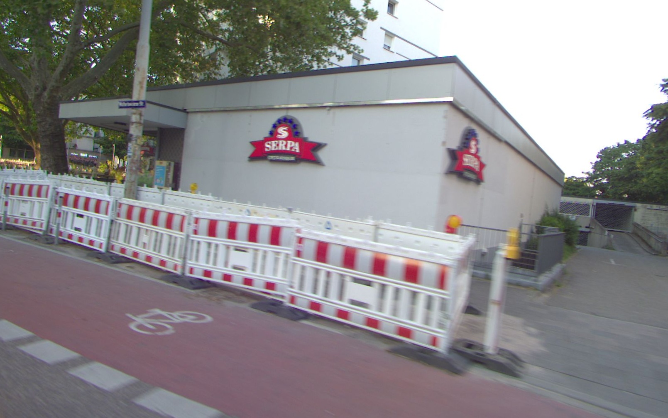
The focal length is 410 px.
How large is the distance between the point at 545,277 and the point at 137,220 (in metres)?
8.52

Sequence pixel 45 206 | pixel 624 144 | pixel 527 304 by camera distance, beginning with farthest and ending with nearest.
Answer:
1. pixel 624 144
2. pixel 45 206
3. pixel 527 304

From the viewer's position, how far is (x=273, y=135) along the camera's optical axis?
11.4 m

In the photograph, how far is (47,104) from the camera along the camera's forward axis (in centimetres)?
1600

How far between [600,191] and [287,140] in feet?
241

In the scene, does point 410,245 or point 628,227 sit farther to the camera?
point 628,227

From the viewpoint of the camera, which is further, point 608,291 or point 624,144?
point 624,144

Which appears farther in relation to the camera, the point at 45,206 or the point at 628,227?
the point at 628,227

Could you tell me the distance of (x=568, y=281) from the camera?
10820 millimetres

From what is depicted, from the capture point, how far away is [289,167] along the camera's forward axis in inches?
438

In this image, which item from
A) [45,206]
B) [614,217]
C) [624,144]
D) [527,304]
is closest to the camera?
[527,304]

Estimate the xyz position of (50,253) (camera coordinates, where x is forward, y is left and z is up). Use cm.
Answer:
(744, 502, -75)

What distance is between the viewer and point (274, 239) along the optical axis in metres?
5.55

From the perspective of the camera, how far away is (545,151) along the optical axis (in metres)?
18.7

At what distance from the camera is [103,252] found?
24.7 feet

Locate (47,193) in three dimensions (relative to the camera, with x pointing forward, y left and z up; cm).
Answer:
(857, 585, 30)

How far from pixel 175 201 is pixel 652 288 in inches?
512

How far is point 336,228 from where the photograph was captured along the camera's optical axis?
7.83m

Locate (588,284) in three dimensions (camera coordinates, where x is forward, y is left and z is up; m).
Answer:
(10.54, -6.68, -1.91)

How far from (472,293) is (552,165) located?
17164mm

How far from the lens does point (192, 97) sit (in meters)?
13.5

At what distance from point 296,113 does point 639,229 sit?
116 ft

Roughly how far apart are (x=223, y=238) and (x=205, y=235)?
370mm
